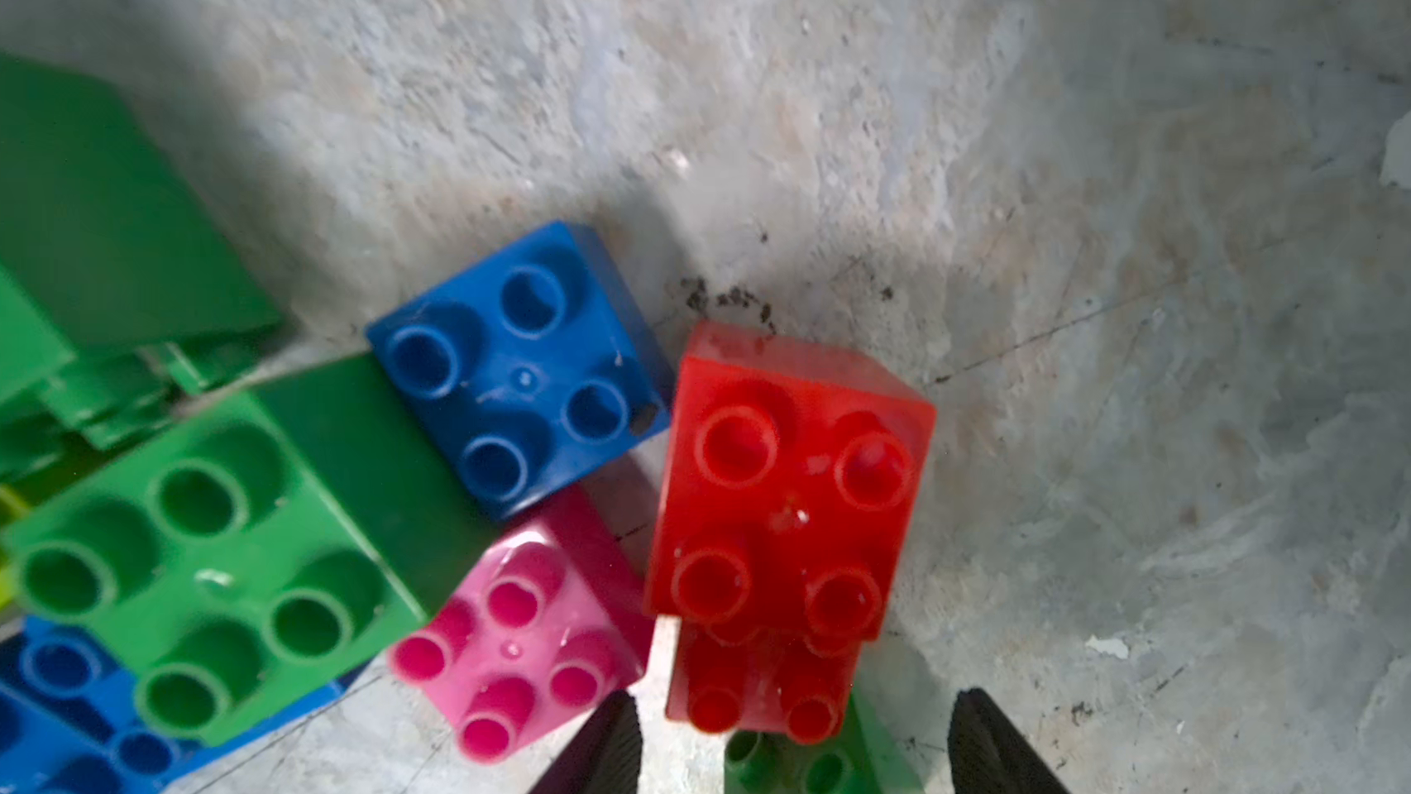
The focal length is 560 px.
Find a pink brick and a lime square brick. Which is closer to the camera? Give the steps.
Pink brick: pixel (539, 638), depth ≈ 9.0 cm
Lime square brick: pixel (280, 535), depth ≈ 6.0 cm
Depths: 6.0 < 9.0
Answer: lime square brick
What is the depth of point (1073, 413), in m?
0.11
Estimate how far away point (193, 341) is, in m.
0.08
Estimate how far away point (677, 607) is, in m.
0.07
